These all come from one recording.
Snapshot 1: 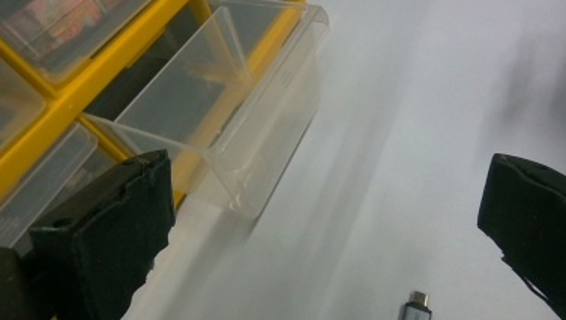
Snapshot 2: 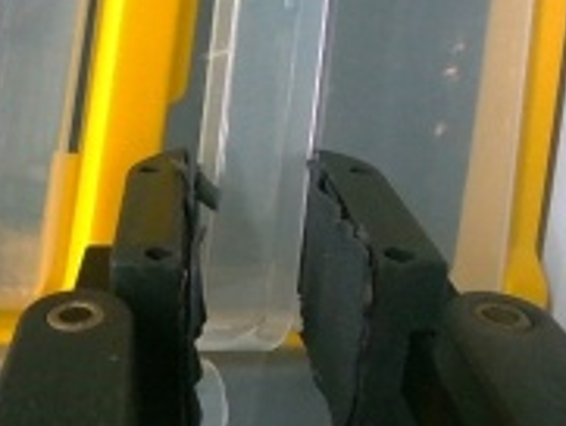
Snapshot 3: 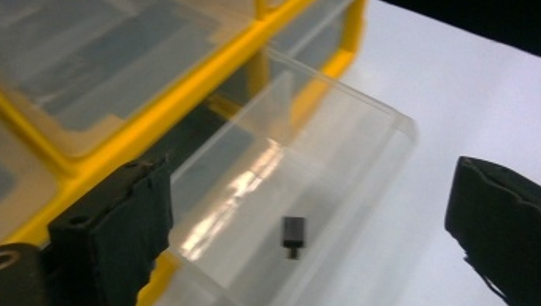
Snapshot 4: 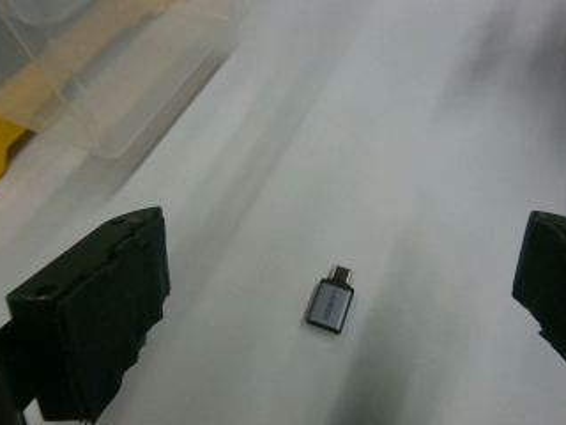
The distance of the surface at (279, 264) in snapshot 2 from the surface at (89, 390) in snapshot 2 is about 47 mm.
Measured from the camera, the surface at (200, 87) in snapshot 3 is 161 mm away.
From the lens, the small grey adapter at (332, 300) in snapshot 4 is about 151 mm away.
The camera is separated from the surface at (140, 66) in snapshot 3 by 132 mm.
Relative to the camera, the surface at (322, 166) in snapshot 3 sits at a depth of 267 mm.
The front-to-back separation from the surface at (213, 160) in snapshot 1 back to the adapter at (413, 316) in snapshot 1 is 29 mm.
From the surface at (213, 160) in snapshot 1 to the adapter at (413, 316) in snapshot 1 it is 140 mm.
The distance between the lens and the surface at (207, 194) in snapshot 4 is 188 mm.
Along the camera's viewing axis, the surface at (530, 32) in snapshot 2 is 157 mm out.
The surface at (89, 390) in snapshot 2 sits 61 mm from the camera.
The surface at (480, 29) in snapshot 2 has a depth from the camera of 156 mm.
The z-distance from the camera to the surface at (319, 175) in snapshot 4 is 189 mm.
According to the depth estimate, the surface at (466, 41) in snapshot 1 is 291 mm from the camera.
